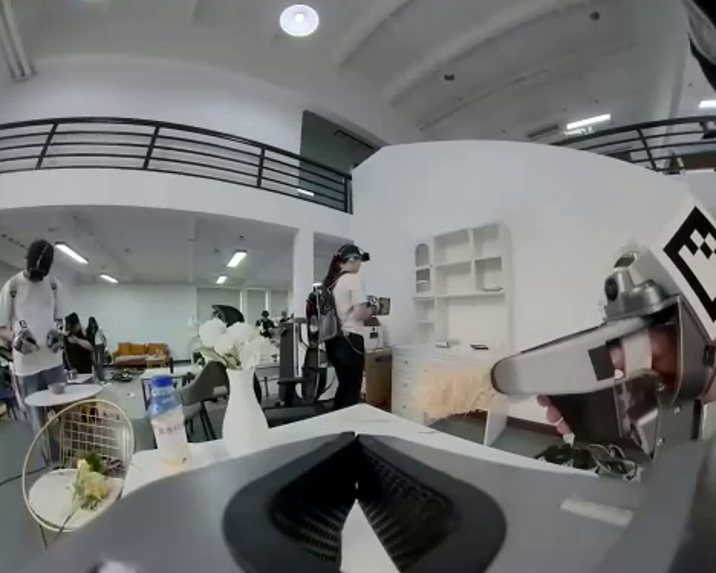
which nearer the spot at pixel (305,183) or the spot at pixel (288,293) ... the spot at pixel (305,183)
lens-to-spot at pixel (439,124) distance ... 479 centimeters
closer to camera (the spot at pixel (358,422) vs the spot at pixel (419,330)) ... the spot at pixel (358,422)
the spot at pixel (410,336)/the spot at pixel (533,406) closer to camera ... the spot at pixel (533,406)
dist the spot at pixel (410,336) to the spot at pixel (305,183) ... 278 centimeters
